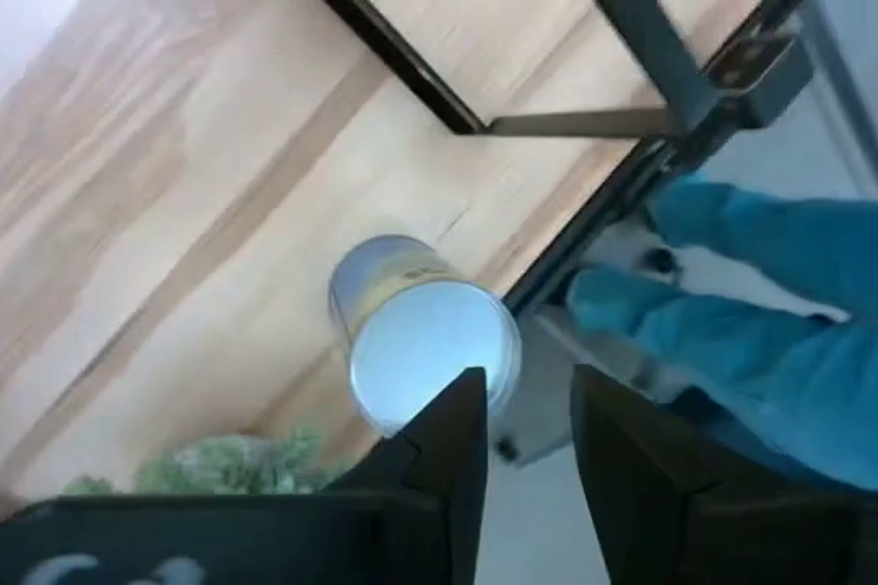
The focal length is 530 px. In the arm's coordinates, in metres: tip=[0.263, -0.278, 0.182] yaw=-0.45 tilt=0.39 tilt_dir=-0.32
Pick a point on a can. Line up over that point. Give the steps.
Can: at (426, 325)
Going straight down, the gripper lands at: (404, 273)
Error right in the image ≈ 0.004 m
Error up in the image ≈ -0.017 m
Image right, in the arm's axes = (cos(yaw), sin(yaw)) = (cos(-0.45), sin(-0.45)) = (0.900, -0.435)
Image up, in the arm's axes = (-sin(yaw), cos(yaw)) = (0.435, 0.900)
Move = error right × image right + error up × image up = 0.004 × (0.900, -0.435) + (-0.017) × (0.435, 0.900) = (-0.004, -0.017) m
Target = tip + move = (0.263, -0.278) + (-0.004, -0.017) = (0.259, -0.295) m
Length of the move = √((-0.004)² + (-0.017)²) = 0.017 m
Lined up to begin with (within 0.02 m)? 0.017 < 0.02, so yes
